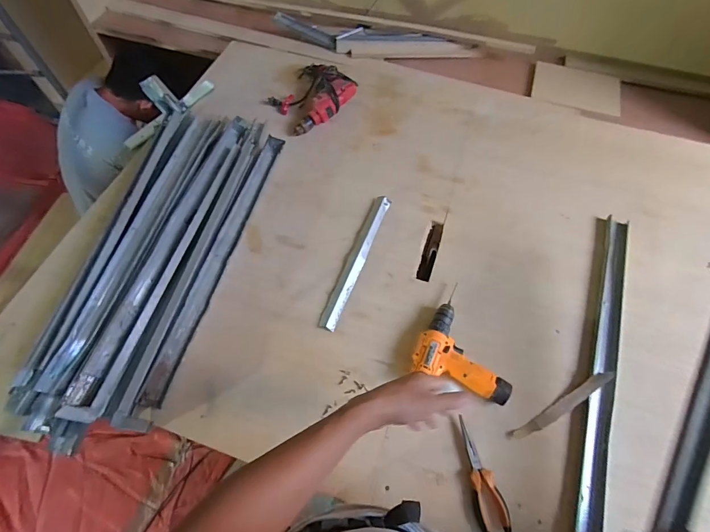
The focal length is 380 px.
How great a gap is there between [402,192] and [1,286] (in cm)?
183.0

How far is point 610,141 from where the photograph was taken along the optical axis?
41.23 inches

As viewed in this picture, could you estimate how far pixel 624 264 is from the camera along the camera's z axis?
2.987ft

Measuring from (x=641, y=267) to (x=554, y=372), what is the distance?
1.150ft

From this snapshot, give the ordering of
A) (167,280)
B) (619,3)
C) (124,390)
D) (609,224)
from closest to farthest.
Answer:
(124,390), (167,280), (609,224), (619,3)

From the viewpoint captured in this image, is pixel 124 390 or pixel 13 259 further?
pixel 13 259

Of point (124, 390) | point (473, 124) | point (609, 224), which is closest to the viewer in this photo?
point (124, 390)

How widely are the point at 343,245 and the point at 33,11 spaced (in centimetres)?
186.7

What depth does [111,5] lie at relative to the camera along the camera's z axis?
163.7 centimetres

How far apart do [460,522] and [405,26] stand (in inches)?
67.26

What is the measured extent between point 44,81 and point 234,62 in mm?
1475

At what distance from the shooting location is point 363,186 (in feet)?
3.382

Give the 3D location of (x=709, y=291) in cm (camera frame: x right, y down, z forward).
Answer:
(74.9, 5.5, 79.6)

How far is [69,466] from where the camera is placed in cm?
136.0

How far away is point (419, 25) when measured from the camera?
61.95 inches

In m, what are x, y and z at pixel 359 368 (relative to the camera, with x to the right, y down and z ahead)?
(0.010, 0.221, 0.811)

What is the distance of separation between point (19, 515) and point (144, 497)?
41.8cm

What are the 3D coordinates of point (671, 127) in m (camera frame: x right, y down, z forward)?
(1.211, -0.531, 1.445)

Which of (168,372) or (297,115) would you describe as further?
(297,115)

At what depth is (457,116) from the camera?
1.149 metres

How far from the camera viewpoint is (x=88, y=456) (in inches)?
53.80

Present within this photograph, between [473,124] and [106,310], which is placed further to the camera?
[473,124]

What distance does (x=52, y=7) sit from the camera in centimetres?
170.3
